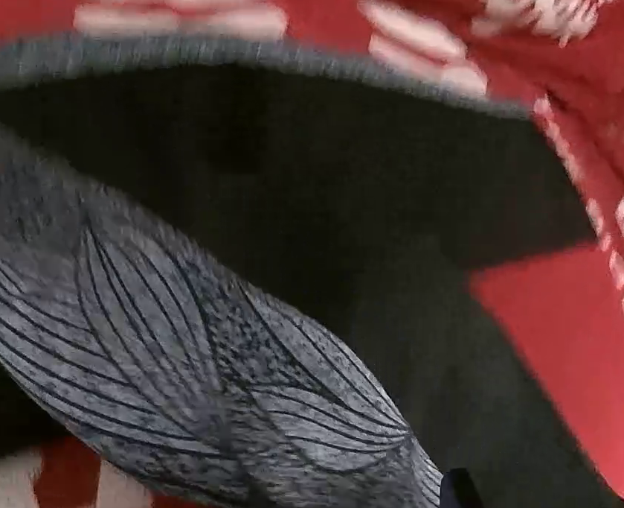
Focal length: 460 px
Give me the range from the camera to the surface at x=483, y=93. Give it in cm.
=> 35.7 centimetres
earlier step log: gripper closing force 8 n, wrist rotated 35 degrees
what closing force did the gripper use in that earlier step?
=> the gripper used a closing force of 8 n.
Estimate depth: the spot at x=275, y=188. Give it in cm.
=> 20.0 centimetres
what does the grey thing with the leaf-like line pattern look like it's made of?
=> it looks like it's made of fabric.
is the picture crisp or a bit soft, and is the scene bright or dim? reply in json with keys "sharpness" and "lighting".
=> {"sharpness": "a bit soft", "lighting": "dim"}
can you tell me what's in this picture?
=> it's a close-up of a grey patterned piece of fabric with dark leaf-like lines, next to a large dark area, with red and whitish patterned fabric around the edges.
